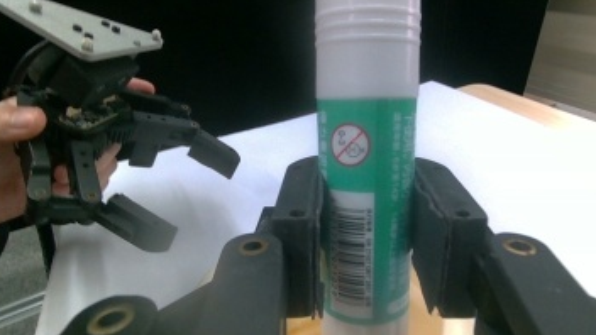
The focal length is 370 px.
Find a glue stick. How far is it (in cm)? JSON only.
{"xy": [366, 7], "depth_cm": 8.0}
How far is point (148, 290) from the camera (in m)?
0.26
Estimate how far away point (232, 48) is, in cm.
77.1
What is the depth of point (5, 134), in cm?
20.0
